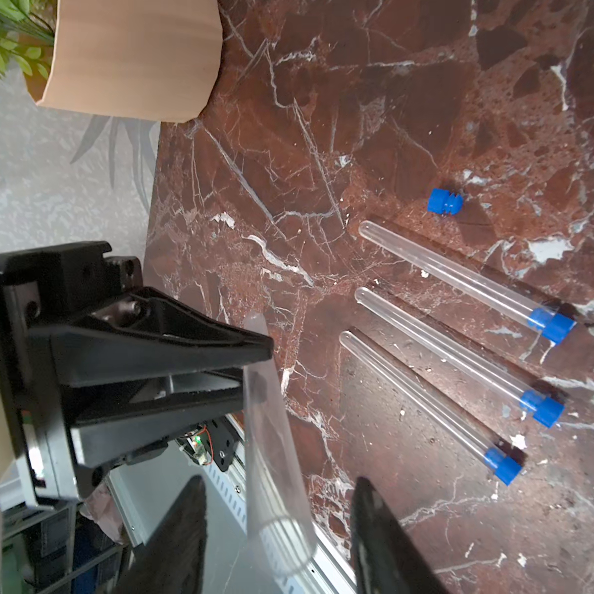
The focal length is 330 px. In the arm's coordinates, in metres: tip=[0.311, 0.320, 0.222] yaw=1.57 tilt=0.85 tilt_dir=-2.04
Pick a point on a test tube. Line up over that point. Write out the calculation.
Test tube: pixel (496, 295)
Going straight down, the gripper lands at: (487, 350)
Error right in the image ≈ 0.005 m
Error up in the image ≈ 0.038 m
Image right, in the arm's axes = (cos(yaw), sin(yaw)) = (cos(1.57), sin(1.57)) = (0.001, 1.000)
Image up, in the arm's axes = (-sin(yaw), cos(yaw)) = (-1.000, 0.001)
Move = error right · image right + error up · image up = 0.005 · (0.001, 1.000) + 0.038 · (-1.000, 0.001) = (-0.038, 0.005) m
New position = tip + move = (0.311, 0.320) + (-0.038, 0.005) = (0.273, 0.325) m
Length of the move = √((-0.038)² + 0.005²) = 0.038 m
Lined up to begin with (within 0.02 m)? 0.038 ≥ 0.02, so no
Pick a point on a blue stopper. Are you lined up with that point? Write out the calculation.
Blue stopper: pixel (506, 469)
Going straight down, the gripper lands at: (487, 350)
Error right in the image ≈ 0.020 m
Error up in the image ≈ -0.072 m
Image right, in the arm's axes = (cos(yaw), sin(yaw)) = (cos(1.57), sin(1.57)) = (0.001, 1.000)
Image up, in the arm's axes = (-sin(yaw), cos(yaw)) = (-1.000, 0.001)
Move = error right · image right + error up · image up = 0.020 · (0.001, 1.000) + (-0.072) · (-1.000, 0.001) = (0.072, 0.020) m
New position = tip + move = (0.311, 0.320) + (0.072, 0.020) = (0.383, 0.340) m
Length of the move = √(0.072² + 0.020²) = 0.075 m
Lined up (within 0.02 m)? 0.075 ≥ 0.02, so no
